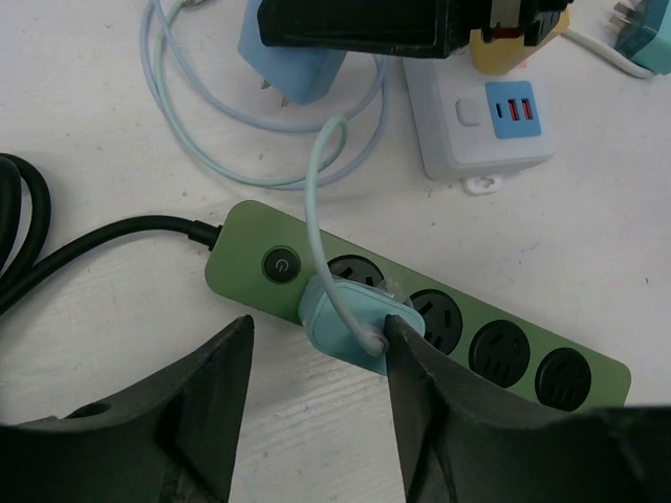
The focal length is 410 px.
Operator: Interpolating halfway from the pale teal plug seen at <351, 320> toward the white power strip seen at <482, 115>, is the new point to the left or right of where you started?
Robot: right
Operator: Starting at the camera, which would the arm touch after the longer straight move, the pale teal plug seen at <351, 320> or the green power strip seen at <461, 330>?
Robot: the green power strip
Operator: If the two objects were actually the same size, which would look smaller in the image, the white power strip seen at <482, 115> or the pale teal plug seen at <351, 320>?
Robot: the white power strip
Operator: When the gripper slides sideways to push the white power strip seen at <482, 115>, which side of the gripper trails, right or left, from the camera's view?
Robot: left
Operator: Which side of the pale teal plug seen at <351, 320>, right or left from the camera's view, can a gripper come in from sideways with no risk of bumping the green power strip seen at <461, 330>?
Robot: left
